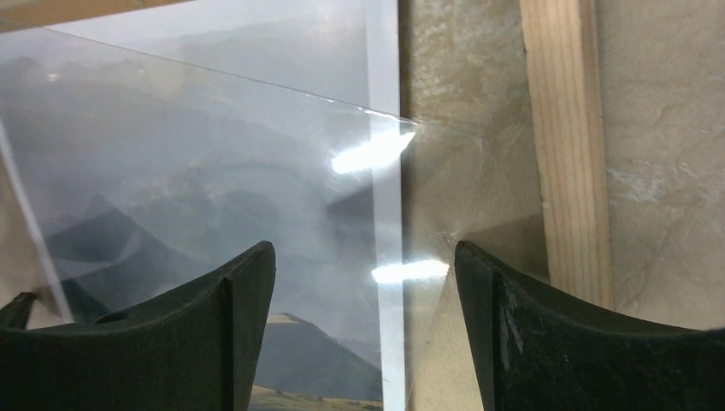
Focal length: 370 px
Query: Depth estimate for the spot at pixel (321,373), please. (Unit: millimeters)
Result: 203
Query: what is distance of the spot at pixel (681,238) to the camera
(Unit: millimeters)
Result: 119
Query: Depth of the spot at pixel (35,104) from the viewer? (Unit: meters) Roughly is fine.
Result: 0.23
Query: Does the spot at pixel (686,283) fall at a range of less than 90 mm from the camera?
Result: no
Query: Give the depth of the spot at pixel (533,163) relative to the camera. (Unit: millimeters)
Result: 129
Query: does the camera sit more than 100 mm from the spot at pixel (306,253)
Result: yes
